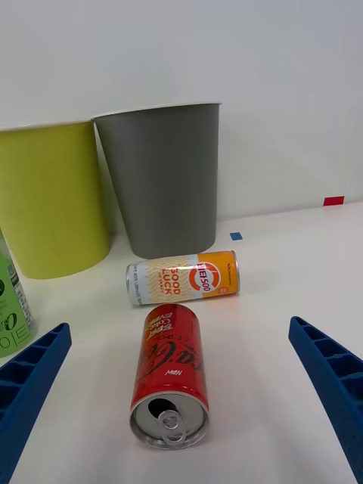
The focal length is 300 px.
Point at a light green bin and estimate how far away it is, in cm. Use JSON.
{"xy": [52, 200], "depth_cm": 43.1}
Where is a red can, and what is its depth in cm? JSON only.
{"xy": [169, 373], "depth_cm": 19.4}
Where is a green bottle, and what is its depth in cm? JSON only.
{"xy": [11, 305], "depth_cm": 30.6}
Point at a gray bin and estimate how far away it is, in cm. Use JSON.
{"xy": [161, 188], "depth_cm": 43.8}
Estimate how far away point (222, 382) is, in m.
0.25
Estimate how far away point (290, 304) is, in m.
0.34
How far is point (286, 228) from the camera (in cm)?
55.2
